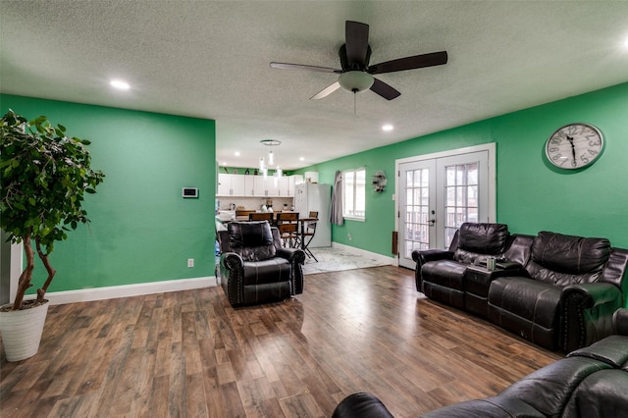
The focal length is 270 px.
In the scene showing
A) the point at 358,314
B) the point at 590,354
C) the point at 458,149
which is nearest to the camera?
the point at 590,354

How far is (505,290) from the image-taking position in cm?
269

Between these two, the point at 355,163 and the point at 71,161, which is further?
the point at 355,163

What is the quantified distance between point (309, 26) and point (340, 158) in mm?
5534

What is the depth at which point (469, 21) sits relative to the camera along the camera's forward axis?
1.87 m

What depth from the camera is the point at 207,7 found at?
1748 mm

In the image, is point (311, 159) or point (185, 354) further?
point (311, 159)

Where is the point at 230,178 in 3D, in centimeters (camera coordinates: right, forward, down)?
(-259, 847, -95)

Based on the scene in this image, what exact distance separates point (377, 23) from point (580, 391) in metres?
2.21

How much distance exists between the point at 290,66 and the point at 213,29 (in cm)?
60

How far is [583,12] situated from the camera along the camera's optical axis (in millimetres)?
1756

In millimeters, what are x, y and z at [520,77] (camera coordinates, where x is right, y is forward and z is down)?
(2007, 2670, -1282)

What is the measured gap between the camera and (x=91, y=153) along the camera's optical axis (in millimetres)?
3490

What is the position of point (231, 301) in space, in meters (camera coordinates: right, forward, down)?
(-0.99, 3.28, 1.11)

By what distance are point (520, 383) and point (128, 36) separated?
3150mm

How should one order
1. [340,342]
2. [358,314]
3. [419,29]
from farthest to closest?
[358,314]
[340,342]
[419,29]

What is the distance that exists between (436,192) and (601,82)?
91.6 inches

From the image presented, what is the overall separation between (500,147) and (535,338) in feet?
8.25

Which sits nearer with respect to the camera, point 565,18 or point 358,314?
point 565,18

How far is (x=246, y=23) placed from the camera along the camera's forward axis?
1.90 m

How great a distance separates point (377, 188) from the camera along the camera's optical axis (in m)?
5.98

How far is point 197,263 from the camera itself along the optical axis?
13.4 ft

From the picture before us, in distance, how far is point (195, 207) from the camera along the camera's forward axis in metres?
4.06
